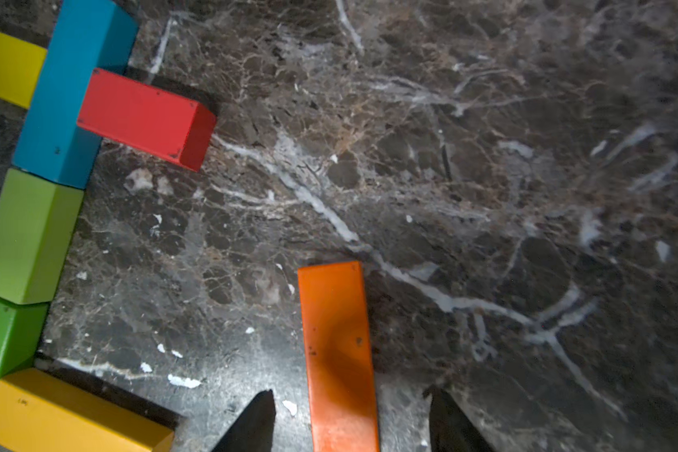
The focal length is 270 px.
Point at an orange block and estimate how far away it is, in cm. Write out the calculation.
Location: (339, 327)
Edges: (306, 376), (373, 371)
Span in the image = sqrt((373 - 306)**2 + (376 - 371)**2) = 67 px
Physical span ~ 2.9 cm
Distance = focal length * physical span / span in the image = 270 * 2.9 / 67 = 11.7 cm
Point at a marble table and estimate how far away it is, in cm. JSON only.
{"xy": [507, 210], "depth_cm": 12.7}
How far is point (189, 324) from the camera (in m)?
0.143
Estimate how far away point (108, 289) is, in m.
0.148
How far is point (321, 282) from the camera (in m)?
0.121
